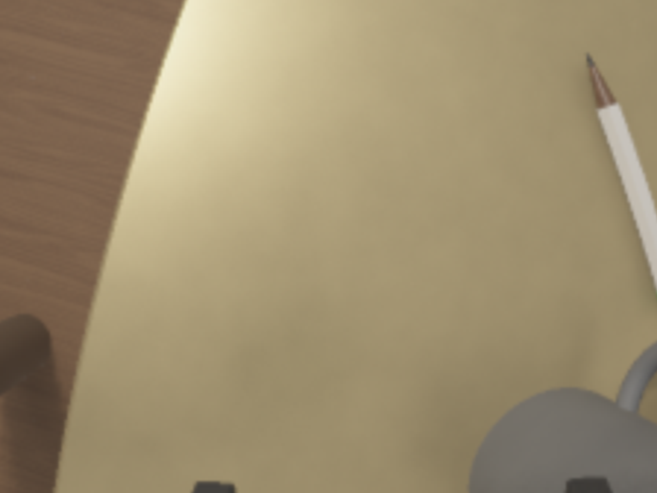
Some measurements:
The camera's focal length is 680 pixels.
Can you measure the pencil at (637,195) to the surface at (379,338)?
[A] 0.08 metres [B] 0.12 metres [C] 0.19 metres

[B]

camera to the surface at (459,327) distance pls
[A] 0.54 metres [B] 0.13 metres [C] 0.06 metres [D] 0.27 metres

[D]

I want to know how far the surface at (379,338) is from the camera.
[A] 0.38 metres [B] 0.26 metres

[B]

